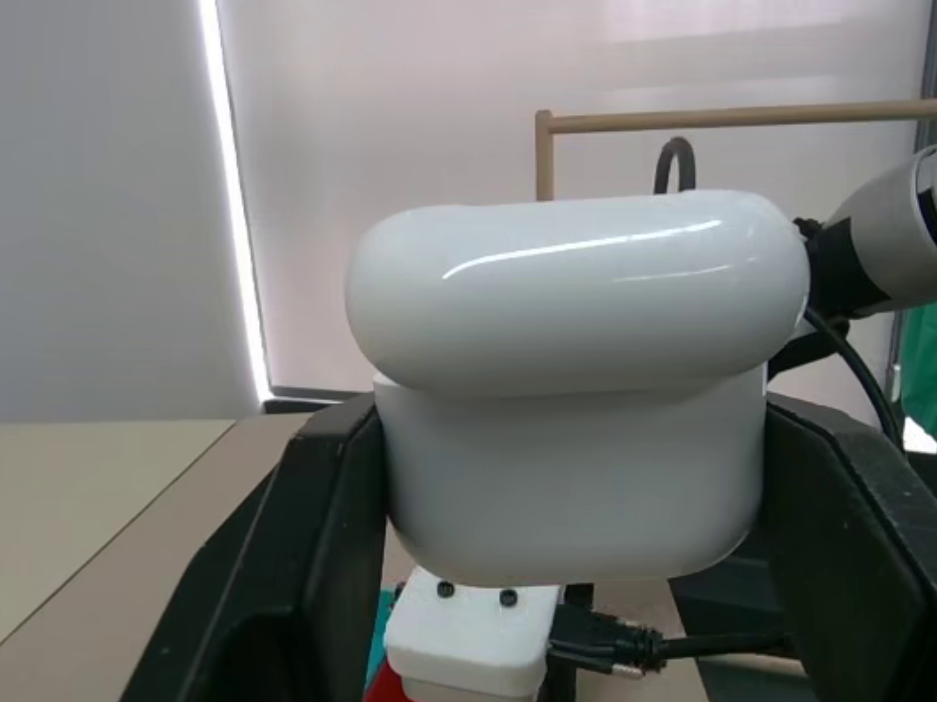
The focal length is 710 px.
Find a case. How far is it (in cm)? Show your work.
Location: (571, 395)
Endpoints: (377, 403), (764, 379)
Size in the image = √((764 − 377)² + (403 − 379)²) = 388 px
True size ≈ 4.8 cm
Distance = focal length × true size ÷ size in the image = 710 × 4.8 ÷ 388 = 8.8 cm
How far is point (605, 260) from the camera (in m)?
0.074
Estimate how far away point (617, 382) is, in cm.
8.0
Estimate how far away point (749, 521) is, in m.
0.091
